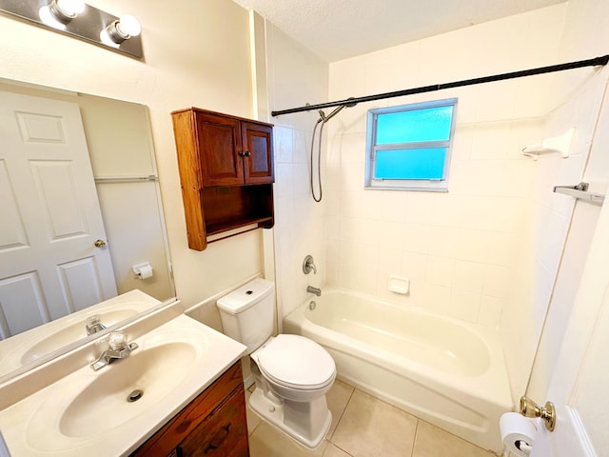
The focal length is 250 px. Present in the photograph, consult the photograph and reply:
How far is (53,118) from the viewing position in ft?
2.71

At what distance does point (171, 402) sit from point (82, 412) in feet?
1.08

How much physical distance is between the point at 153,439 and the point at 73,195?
0.84m

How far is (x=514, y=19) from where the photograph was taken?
4.83 feet

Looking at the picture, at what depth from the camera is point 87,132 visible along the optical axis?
2.96ft

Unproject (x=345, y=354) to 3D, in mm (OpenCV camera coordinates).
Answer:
(293, 893, 1751)

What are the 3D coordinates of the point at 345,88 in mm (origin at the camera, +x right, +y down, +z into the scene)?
(346, -1173, 2066)

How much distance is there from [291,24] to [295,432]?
2.49 m

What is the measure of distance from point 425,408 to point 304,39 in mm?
2554

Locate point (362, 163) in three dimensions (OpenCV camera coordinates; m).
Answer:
(0.49, -0.56, 2.12)

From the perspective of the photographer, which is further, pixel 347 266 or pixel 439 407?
pixel 347 266

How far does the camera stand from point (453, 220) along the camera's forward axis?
6.08ft

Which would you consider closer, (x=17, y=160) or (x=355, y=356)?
(x=17, y=160)

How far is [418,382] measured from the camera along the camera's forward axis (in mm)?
1512

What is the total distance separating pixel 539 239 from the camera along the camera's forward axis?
4.23 feet

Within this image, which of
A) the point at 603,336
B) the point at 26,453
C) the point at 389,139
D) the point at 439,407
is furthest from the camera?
the point at 389,139

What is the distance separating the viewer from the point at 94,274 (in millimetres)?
970

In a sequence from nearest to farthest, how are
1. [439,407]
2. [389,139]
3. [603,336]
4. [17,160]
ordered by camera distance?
[603,336]
[17,160]
[439,407]
[389,139]

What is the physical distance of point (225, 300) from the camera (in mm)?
1455

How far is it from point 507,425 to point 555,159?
125 centimetres

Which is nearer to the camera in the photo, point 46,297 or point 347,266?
point 46,297

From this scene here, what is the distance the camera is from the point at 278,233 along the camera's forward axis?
70.5 inches

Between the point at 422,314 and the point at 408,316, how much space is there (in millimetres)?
119
